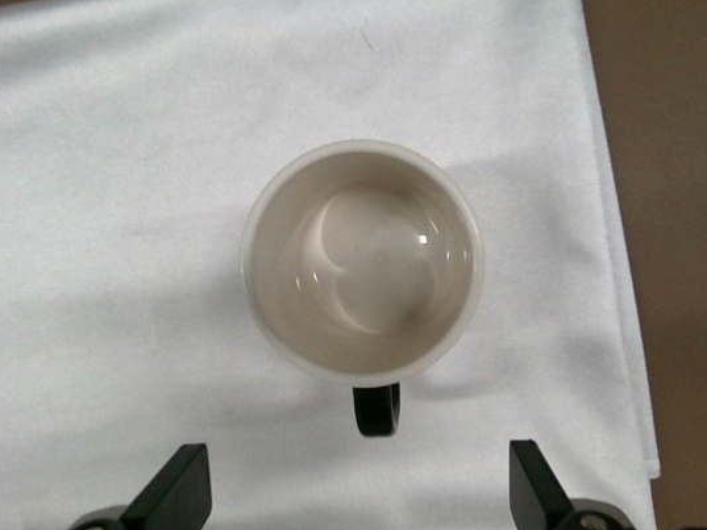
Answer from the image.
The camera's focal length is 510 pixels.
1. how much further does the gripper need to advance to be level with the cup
12.4 cm
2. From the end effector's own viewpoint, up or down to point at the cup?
Up
